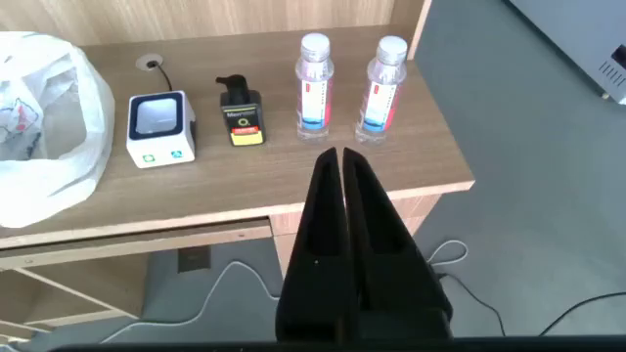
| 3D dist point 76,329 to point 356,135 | 1097mm |
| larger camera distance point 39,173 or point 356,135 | point 356,135 |
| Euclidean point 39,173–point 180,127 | 197mm |
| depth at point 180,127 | 522mm |
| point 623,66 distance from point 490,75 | 592mm |
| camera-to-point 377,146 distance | 590mm |
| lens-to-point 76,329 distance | 1009mm |
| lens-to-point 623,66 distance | 1592mm |
